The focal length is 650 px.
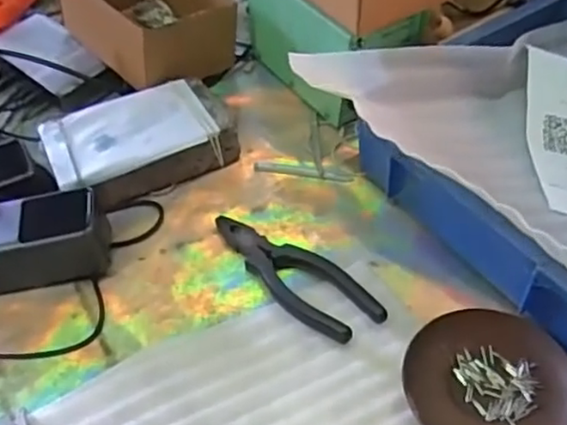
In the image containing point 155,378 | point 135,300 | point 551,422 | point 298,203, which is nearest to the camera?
point 551,422

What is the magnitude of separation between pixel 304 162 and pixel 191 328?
0.648 ft

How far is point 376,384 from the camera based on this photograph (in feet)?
1.481

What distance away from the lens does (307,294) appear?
50.6 cm

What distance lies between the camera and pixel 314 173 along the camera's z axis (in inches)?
23.59

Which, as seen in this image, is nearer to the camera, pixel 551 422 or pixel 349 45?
pixel 551 422

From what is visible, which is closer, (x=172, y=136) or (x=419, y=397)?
(x=419, y=397)

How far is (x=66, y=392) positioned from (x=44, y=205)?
0.506 feet

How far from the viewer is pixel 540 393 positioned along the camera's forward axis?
43.2cm

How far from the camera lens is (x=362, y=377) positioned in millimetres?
456

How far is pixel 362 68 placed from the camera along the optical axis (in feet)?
1.782

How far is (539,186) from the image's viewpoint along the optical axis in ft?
1.710

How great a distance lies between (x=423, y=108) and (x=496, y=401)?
25.2cm

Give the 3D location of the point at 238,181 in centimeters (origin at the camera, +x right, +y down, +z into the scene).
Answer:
(-4.1, -2.7, 59.8)

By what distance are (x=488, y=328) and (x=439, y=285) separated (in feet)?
0.183

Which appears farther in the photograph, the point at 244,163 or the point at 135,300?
the point at 244,163

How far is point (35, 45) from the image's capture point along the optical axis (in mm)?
691

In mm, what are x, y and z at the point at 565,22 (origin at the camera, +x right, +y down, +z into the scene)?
(277, -185, 653)

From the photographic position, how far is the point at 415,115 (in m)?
0.542

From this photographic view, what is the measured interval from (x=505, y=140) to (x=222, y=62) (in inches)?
11.58

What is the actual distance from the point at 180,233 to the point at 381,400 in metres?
0.226

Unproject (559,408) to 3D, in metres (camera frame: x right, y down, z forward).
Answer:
(0.186, 0.132, 0.422)

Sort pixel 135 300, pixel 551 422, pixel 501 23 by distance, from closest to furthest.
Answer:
1. pixel 551 422
2. pixel 135 300
3. pixel 501 23
